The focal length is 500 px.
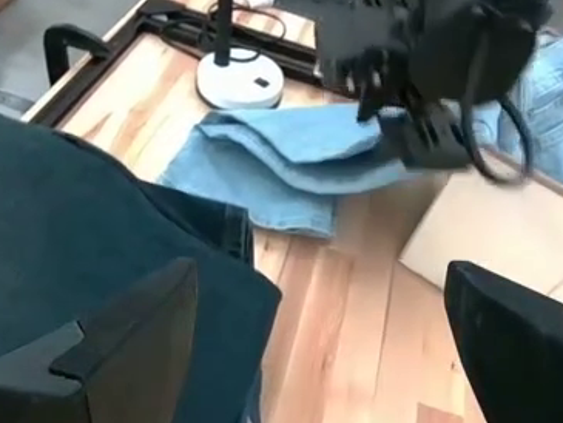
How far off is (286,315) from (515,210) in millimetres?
251

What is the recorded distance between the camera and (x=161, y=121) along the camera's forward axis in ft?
2.216

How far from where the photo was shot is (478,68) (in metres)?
0.258

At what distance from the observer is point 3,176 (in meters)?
0.345

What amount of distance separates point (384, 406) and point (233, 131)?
13.84 inches

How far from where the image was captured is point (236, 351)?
0.330 metres

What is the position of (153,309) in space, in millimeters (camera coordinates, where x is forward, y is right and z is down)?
(79, -20, 15)

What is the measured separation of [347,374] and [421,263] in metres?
0.161

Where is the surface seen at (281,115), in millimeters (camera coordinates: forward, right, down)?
(645, 0, -125)

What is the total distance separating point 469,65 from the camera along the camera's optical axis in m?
0.260

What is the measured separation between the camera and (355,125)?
26.51 inches

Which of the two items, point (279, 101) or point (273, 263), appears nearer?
point (273, 263)

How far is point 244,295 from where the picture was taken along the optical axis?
341mm

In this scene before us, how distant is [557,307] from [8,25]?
2.492 metres

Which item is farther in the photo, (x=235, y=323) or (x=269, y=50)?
(x=269, y=50)

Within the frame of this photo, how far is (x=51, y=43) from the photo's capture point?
0.714 metres

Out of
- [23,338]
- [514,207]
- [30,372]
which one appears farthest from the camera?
[514,207]

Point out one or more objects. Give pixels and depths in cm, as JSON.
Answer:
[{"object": "dark garment", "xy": [13, 223], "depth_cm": 33.5}]
